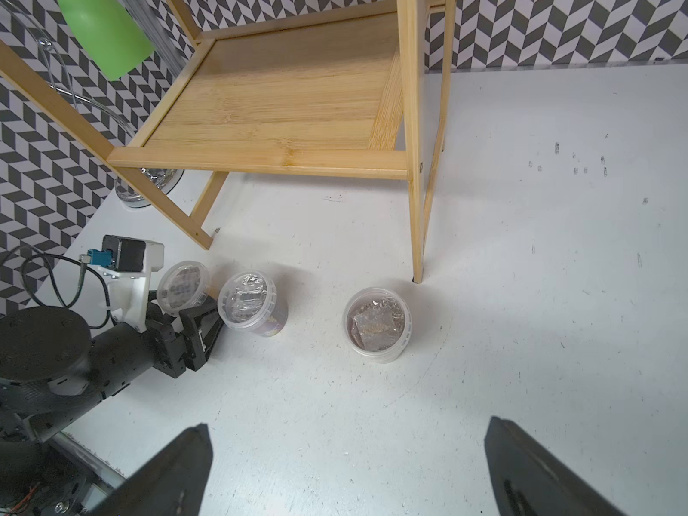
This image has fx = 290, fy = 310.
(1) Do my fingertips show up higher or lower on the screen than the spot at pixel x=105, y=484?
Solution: higher
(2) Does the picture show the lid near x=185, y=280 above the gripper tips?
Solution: yes
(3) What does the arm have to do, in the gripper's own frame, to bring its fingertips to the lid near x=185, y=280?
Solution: left 18.4 cm, down 8.4 cm, forward 25.3 cm
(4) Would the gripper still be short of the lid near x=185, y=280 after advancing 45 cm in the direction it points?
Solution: no
